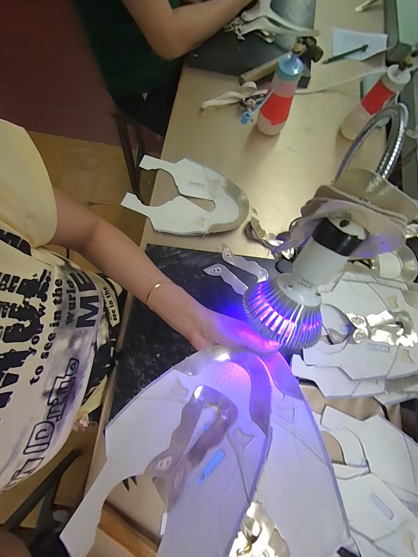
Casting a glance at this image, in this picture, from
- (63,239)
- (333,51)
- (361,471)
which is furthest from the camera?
(333,51)

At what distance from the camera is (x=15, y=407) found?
171 millimetres

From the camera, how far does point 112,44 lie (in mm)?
577

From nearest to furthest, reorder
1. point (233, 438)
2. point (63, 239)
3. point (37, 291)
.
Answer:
point (37, 291), point (233, 438), point (63, 239)

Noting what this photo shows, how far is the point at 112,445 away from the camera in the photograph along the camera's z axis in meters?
0.25

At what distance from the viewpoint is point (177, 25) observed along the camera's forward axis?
0.47 m

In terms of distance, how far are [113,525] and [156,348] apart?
0.26m

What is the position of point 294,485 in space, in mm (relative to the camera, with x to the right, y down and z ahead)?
(84, 205, 210)

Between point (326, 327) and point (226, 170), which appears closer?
point (326, 327)

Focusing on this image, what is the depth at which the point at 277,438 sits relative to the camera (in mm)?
236

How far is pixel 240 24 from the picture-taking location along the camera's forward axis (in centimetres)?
51.6

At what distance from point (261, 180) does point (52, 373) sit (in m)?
0.51

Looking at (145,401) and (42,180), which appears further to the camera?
(145,401)

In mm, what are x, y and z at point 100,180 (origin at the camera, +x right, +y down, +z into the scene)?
(-674, -609, 1315)

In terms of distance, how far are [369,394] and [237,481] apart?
0.32 meters

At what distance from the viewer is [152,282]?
29.8 cm

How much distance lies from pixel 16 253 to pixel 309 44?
737mm

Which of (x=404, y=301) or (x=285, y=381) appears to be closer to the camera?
(x=285, y=381)

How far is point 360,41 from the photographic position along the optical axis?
1.857 feet

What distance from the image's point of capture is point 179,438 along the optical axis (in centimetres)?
24.5

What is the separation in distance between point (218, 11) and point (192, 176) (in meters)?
0.41

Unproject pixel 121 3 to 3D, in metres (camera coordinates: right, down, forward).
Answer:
(-0.179, -0.563, 0.435)

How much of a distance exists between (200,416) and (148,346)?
0.15 meters
